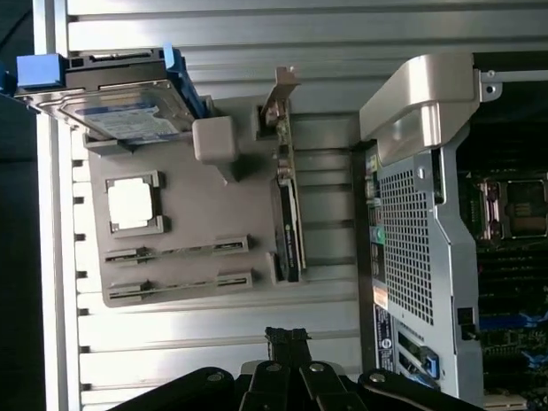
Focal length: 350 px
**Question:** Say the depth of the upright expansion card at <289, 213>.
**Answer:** 29.7 cm.

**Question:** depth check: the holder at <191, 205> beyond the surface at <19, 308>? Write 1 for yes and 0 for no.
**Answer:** 0

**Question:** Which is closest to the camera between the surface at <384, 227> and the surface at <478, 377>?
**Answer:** The surface at <478, 377>.

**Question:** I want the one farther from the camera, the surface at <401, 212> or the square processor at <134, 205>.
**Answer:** The square processor at <134, 205>.

